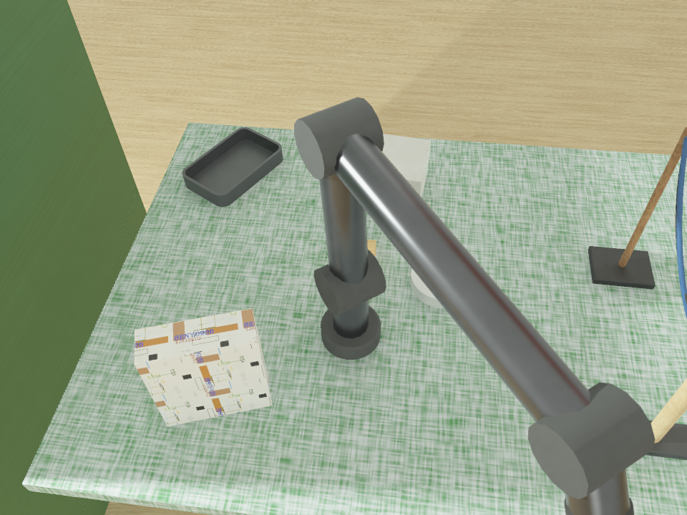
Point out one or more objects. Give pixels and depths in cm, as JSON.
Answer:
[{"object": "box", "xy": [203, 367], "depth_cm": 84.4}]

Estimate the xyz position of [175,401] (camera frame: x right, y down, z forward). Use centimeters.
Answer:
(-23.9, 20.5, 89.6)

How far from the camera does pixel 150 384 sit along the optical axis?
0.849 m

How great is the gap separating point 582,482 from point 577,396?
0.074 metres

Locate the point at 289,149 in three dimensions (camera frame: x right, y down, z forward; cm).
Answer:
(-11.6, -23.1, 135.0)

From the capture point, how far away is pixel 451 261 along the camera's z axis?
0.637 m

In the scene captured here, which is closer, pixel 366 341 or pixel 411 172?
pixel 366 341

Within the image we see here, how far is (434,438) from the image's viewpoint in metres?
0.925

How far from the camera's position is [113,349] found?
1.036 meters

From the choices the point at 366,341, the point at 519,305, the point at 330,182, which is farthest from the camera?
the point at 519,305

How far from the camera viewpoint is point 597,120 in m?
2.577

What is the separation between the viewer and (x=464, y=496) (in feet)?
2.854

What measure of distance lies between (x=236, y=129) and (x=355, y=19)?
2017 millimetres

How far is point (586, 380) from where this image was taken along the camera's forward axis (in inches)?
38.60

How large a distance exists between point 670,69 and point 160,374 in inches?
109.13

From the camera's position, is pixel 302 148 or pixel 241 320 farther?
pixel 241 320

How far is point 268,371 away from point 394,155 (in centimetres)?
48.1

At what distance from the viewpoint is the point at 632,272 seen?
3.597 feet
